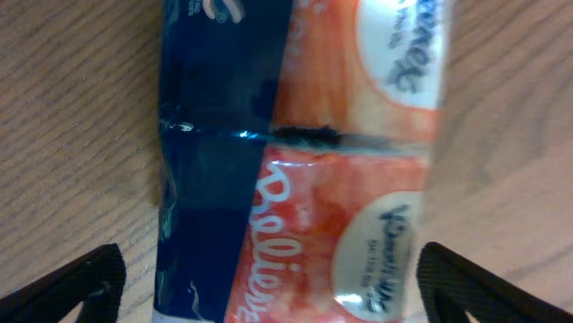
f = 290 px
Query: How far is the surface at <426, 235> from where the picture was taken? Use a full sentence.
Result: The distance from the camera to the surface at <426, 235> is 13.6cm.
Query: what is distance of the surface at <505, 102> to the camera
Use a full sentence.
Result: Looking through the camera, the surface at <505, 102> is about 12.7cm away.
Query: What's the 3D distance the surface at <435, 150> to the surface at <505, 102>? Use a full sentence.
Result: In the real scene, the surface at <435, 150> and the surface at <505, 102> are separated by 3.7cm, point to point.
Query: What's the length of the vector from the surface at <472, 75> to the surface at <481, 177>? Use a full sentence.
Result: The real-world distance between the surface at <472, 75> and the surface at <481, 177> is approximately 4.6cm.
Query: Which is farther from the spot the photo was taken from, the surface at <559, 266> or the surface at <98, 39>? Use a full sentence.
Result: Of the surface at <559, 266> and the surface at <98, 39>, the camera is farther from the surface at <559, 266>.
